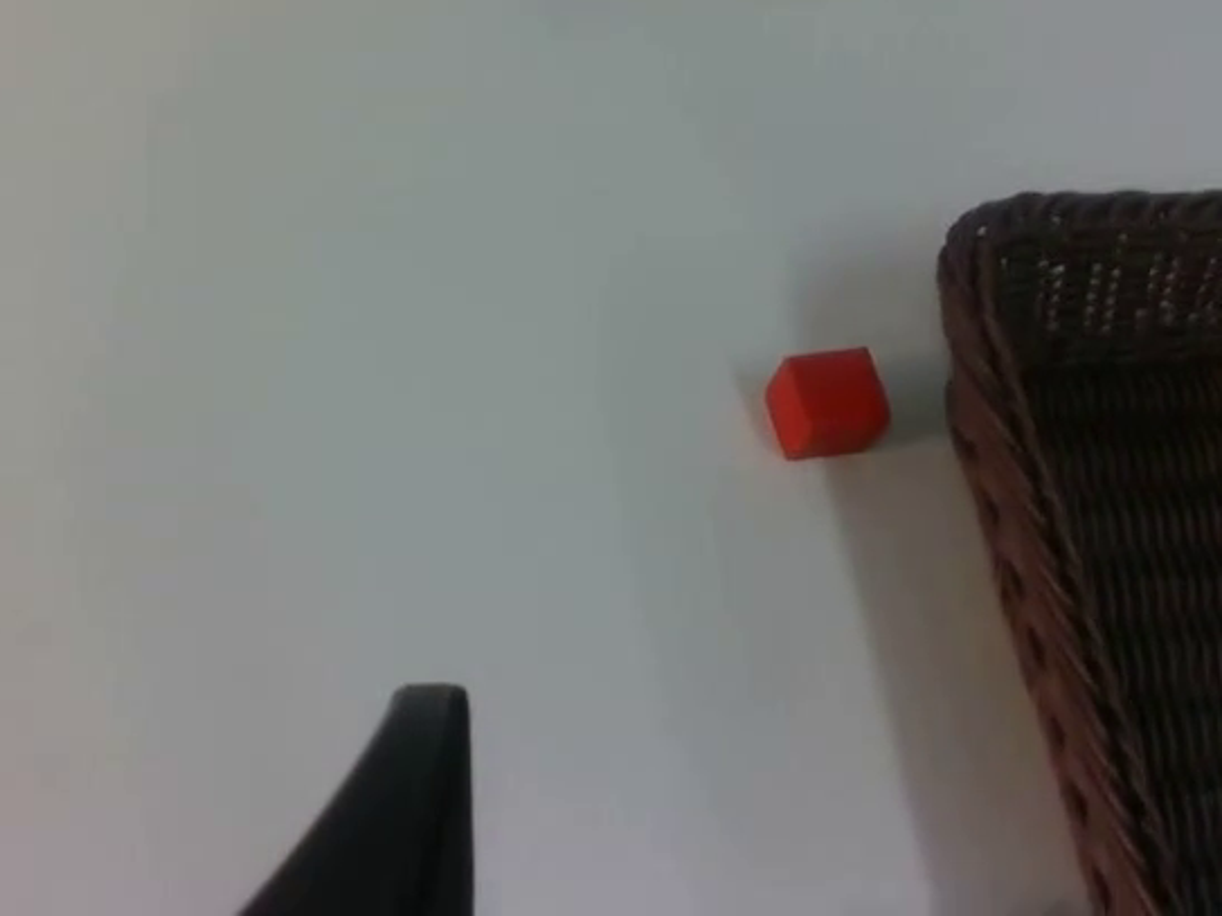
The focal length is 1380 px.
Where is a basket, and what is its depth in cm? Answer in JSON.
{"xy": [1079, 298], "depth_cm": 47.6}
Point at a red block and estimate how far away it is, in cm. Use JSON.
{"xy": [824, 397], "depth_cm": 45.3}
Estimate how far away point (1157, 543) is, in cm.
45.7
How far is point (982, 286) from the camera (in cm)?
43.6
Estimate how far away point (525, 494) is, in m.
0.456
